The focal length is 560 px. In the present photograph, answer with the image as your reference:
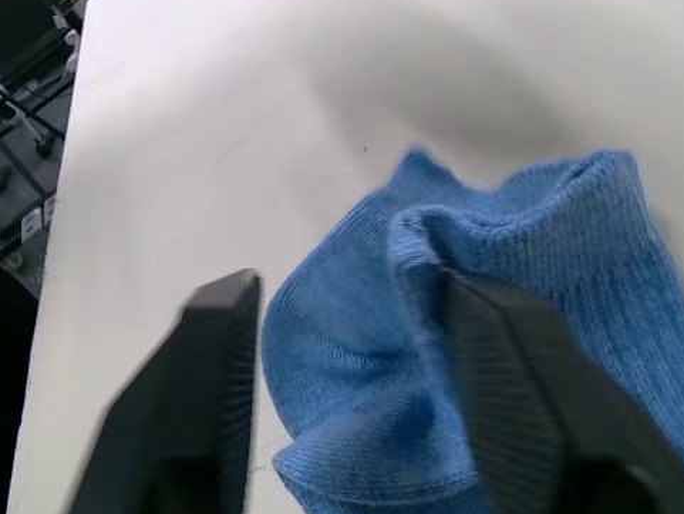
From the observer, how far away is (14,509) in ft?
0.625

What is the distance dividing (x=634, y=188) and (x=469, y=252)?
0.032 meters

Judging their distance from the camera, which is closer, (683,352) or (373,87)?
(683,352)

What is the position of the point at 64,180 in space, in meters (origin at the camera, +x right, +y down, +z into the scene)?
(-0.170, -0.047, 0.327)

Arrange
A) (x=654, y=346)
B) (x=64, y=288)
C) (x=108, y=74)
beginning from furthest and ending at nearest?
(x=108, y=74) → (x=64, y=288) → (x=654, y=346)

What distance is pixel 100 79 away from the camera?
39.4 cm

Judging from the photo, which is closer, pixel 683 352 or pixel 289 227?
pixel 683 352

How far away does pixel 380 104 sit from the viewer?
0.229m

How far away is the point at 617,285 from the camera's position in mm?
105

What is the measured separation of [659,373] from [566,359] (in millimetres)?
48

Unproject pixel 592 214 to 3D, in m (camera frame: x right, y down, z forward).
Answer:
(0.042, -0.007, 0.095)

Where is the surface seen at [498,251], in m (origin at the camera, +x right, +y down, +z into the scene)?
(0.026, -0.001, 0.095)

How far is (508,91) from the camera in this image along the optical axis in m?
0.198

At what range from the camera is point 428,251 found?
95 mm

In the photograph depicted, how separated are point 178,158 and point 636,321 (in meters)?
0.230

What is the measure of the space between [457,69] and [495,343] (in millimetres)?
169

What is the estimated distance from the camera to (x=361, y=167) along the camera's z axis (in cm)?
21.1

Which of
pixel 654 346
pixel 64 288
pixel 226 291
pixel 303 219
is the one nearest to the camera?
pixel 226 291

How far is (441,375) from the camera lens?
0.314 feet

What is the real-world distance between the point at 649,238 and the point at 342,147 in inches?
5.38

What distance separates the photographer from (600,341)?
4.22 inches

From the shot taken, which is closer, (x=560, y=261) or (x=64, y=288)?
(x=560, y=261)

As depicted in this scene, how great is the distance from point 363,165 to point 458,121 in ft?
0.125
